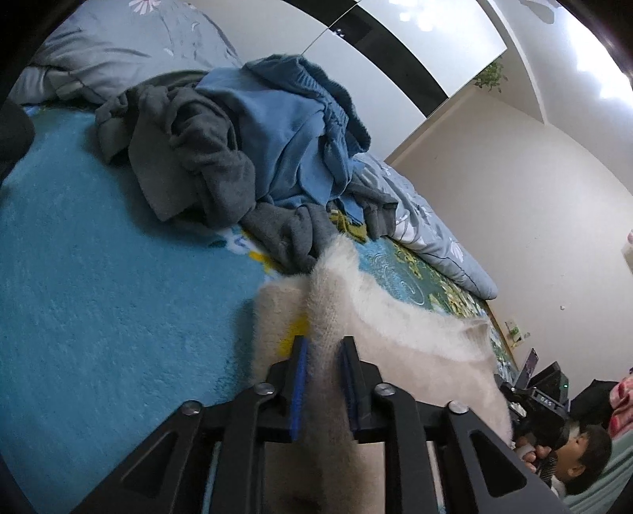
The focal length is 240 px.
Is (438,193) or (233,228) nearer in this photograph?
(233,228)

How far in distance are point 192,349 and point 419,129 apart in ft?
12.023

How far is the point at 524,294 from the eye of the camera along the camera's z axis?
155.6cm

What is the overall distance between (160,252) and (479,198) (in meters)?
2.749

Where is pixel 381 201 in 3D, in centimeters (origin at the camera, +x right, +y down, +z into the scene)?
(11.4, -14.3, 42.2)

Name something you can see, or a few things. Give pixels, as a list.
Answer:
- person [574,455]
- fluffy cream sweater [396,337]

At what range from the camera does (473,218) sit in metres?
2.084

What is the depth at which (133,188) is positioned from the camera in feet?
0.535

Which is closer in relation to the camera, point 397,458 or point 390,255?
point 397,458

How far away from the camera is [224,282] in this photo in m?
0.181

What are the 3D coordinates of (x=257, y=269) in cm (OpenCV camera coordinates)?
(-5.6, -0.9, 21.3)

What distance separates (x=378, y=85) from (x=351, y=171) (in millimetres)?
1511

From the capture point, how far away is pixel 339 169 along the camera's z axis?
0.979 feet

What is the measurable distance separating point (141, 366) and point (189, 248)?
0.343ft

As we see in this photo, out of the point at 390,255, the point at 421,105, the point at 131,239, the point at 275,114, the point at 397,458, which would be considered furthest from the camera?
the point at 421,105

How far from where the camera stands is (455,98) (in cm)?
230.3

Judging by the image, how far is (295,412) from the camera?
7.2 cm

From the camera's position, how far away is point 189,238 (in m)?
0.182
